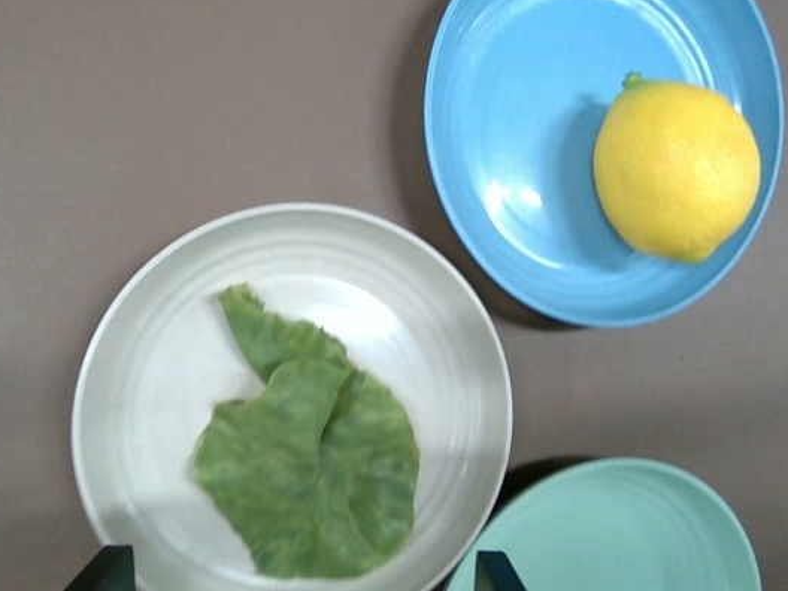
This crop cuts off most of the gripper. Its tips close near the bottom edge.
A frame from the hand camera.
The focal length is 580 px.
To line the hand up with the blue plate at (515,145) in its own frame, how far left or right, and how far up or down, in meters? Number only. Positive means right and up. (0.097, 0.157)
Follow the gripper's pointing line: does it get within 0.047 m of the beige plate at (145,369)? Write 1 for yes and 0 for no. 0
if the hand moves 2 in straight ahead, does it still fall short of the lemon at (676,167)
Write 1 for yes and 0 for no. 1
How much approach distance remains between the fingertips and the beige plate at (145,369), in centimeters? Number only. 8.8
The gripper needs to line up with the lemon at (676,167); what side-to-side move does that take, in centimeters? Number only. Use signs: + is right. 15.7
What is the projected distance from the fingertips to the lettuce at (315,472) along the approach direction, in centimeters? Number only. 10.5
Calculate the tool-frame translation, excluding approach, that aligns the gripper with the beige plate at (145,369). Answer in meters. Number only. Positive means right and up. (-0.074, 0.050)
